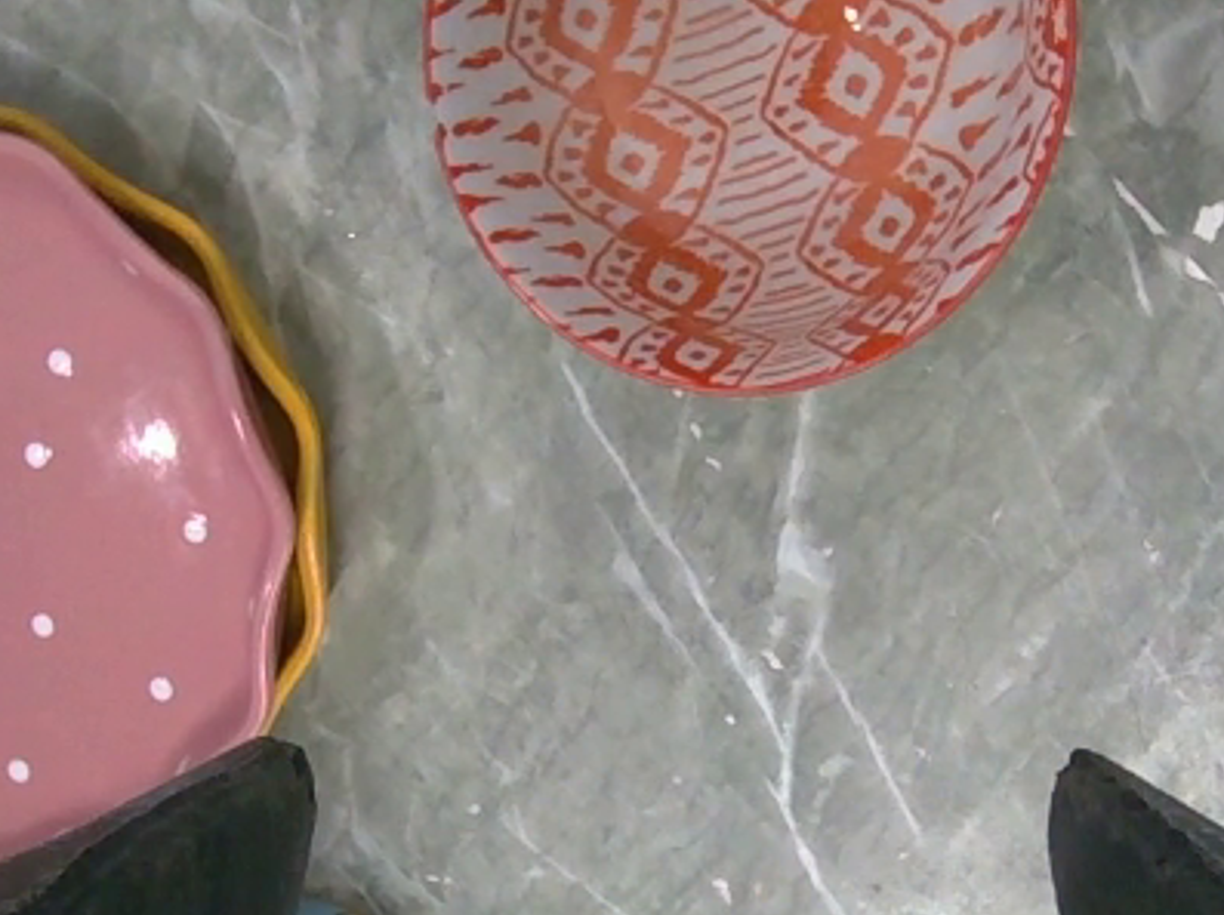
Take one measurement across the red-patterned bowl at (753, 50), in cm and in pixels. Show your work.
Actual size ≈ 11.5 cm
Edge pixels: (442, 130), (1062, 130)
Size in the image = 1062 − 442 = 620 px
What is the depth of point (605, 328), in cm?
25.7
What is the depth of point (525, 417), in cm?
33.4
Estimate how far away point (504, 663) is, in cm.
35.5
